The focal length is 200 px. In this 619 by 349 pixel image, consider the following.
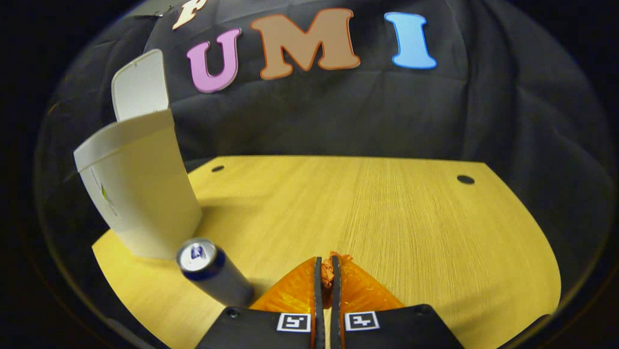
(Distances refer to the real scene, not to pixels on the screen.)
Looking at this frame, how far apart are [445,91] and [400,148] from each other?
0.294m

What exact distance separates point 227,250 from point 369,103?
61.3 cm

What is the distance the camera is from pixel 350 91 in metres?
0.597

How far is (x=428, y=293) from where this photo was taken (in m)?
0.179

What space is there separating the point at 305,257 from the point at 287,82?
62.5 cm

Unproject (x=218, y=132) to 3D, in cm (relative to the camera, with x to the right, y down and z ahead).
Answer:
(-39.2, -21.6, 78.8)

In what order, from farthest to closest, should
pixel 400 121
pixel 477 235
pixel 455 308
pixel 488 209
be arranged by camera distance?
pixel 400 121, pixel 488 209, pixel 477 235, pixel 455 308

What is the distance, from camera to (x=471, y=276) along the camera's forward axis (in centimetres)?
17.8

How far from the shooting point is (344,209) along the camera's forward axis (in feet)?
1.277

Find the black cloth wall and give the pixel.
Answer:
[484, 102]

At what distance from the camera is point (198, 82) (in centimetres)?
66.8

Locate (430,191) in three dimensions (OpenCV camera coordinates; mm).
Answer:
(287, 38, 409)

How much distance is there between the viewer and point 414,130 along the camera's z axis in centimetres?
59.4

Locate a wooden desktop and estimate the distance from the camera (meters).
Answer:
(399, 224), 0.323 meters

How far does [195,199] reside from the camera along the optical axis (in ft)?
1.317

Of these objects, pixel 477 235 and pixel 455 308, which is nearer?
pixel 455 308

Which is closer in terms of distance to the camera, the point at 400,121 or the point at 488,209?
the point at 488,209

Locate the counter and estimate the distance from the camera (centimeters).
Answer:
[375,224], 33.4 centimeters

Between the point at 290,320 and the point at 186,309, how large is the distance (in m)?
0.269

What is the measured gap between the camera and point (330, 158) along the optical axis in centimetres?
67.8
